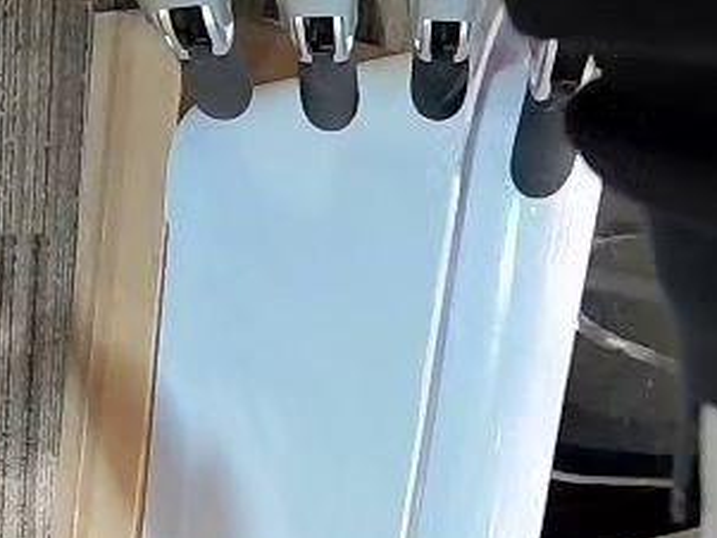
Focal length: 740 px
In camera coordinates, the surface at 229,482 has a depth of 29 cm.
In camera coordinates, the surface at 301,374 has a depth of 25 cm.
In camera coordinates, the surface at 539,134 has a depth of 13 cm.
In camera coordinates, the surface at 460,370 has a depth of 14 cm.
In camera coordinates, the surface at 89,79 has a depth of 54 cm.
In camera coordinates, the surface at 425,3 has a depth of 13 cm.
